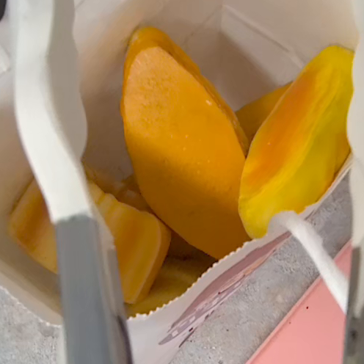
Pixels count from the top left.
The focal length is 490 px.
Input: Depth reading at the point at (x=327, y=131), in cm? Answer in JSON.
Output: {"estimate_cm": 25.1}
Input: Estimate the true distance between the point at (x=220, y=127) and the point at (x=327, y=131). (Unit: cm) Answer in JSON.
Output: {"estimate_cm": 5.6}
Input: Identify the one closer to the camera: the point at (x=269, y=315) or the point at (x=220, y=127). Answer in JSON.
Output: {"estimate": "point at (x=220, y=127)"}
